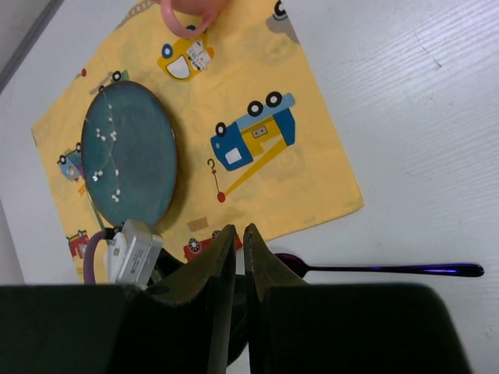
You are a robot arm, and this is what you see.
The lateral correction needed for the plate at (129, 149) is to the left.
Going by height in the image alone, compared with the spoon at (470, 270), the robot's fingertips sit higher.
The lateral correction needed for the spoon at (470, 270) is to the right.
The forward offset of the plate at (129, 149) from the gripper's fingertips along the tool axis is 25.9 cm.
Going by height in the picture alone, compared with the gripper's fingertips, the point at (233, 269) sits lower.
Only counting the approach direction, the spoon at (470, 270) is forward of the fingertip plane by 3.0 cm.
